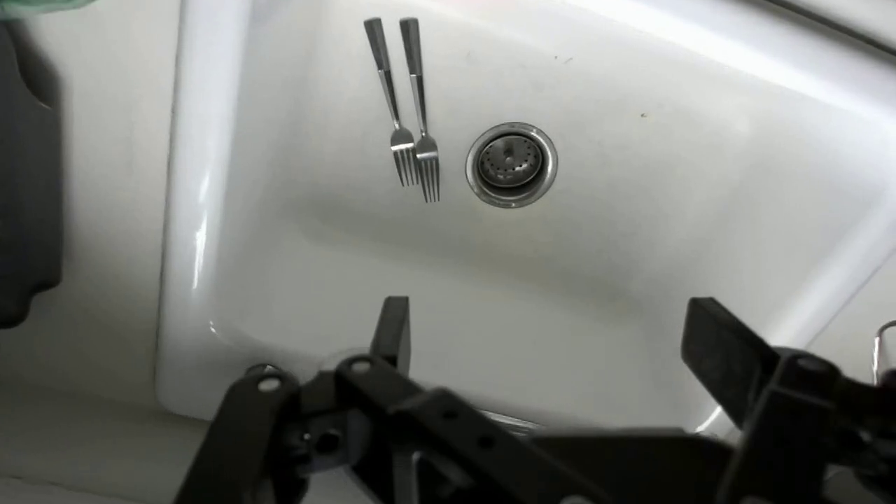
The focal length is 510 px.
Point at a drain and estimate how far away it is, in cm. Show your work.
Position in the image: (512, 158)
Endpoints: (466, 165), (556, 165)
Size in pixels = 556 - 466 = 90 px
Physical size ≈ 11.2 cm
Depth = focal length * physical size / size in pixels = 510 * 11.2 / 90 = 63.5 cm
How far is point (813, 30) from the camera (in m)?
0.370
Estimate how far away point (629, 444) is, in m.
0.093
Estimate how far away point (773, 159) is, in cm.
58.4
